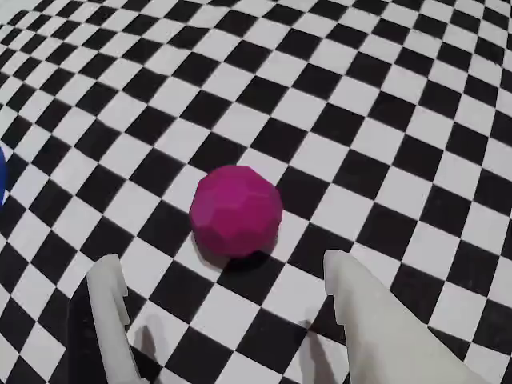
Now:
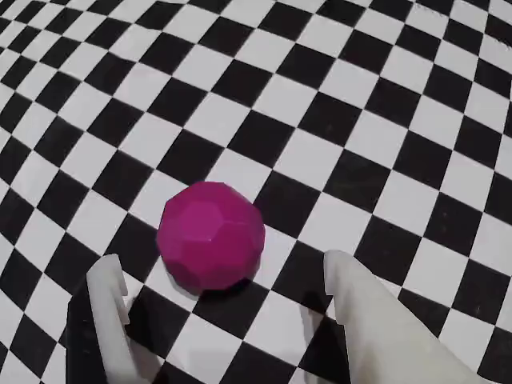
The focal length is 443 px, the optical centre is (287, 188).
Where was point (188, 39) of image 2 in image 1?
[215, 58]
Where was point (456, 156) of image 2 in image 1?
[447, 155]
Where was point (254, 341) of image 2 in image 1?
[270, 307]
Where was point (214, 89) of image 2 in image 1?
[238, 99]
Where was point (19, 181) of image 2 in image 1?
[58, 173]
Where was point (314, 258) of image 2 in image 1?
[324, 237]
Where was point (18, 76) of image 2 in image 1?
[57, 84]
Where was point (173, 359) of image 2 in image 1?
[196, 325]
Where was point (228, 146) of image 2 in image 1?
[250, 146]
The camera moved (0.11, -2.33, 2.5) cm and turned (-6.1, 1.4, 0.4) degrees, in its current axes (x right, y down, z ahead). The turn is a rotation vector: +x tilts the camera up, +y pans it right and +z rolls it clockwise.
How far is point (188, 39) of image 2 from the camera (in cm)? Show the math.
Match in image 1: (215, 58)
Lens distortion: too large to triangulate
Depth ≈ 18.7 cm
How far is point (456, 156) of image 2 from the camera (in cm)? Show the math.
Match in image 1: (447, 155)
Lens distortion: too large to triangulate
Depth ≈ 16.4 cm
